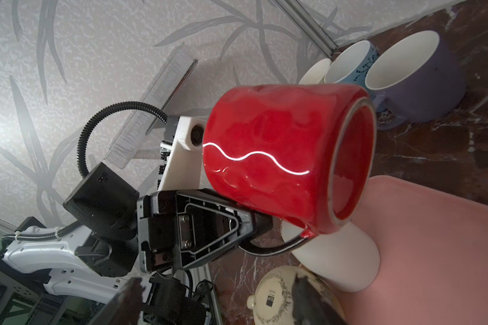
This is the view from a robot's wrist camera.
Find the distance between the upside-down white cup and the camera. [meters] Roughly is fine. 0.25m
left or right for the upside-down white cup Right
